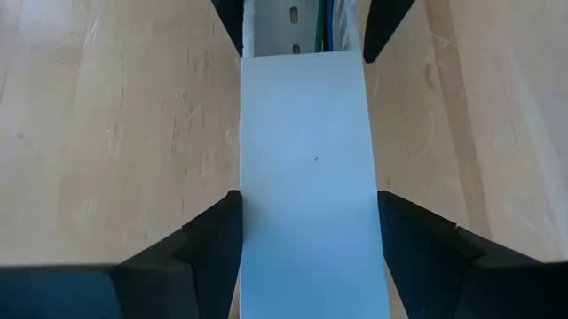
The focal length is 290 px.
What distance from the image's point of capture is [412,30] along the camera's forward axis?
18.2 centimetres

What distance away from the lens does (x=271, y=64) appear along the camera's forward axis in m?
0.11

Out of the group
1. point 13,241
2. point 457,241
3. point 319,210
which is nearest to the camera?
point 457,241

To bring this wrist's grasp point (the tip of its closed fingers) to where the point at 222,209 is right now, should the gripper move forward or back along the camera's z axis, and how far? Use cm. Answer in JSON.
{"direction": "back", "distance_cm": 2.3}

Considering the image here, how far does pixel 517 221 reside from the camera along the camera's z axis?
0.15m

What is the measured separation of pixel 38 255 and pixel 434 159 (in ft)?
0.72

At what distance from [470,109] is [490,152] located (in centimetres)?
2.7

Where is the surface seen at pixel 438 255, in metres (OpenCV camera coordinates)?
(0.037, 0.023, 0.068)

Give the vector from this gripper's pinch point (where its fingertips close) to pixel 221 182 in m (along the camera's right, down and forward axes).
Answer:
(-0.044, -0.007, 0.049)

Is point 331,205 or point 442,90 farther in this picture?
point 442,90

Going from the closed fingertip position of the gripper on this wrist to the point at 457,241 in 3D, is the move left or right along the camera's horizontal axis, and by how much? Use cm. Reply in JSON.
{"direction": "right", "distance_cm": 3.1}

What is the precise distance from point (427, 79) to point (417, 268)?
0.13 metres

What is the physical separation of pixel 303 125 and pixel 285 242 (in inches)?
1.64

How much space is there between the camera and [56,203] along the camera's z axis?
158 millimetres

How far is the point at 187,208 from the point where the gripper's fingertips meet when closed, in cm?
7.7

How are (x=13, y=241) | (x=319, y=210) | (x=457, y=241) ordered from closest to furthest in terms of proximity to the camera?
(x=457, y=241) → (x=319, y=210) → (x=13, y=241)

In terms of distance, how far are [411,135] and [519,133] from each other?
6.1 cm

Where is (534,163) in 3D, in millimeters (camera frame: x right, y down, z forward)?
(138, 2, 157)

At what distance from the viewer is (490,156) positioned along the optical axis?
0.520 feet

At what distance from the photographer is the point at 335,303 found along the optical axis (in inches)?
3.62

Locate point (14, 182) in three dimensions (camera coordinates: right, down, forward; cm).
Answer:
(-15.2, 1.3, 16.2)

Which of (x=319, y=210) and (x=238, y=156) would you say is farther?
(x=238, y=156)

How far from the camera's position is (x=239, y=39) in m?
0.12

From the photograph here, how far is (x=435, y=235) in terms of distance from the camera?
0.232 feet

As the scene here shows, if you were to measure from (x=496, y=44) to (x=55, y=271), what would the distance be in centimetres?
23.1

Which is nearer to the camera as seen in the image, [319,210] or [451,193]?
[319,210]

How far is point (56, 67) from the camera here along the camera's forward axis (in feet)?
0.59
